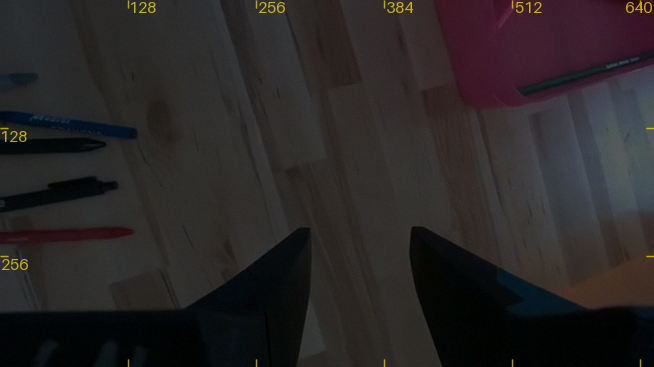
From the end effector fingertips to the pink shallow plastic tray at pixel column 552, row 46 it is 11.4 inches.
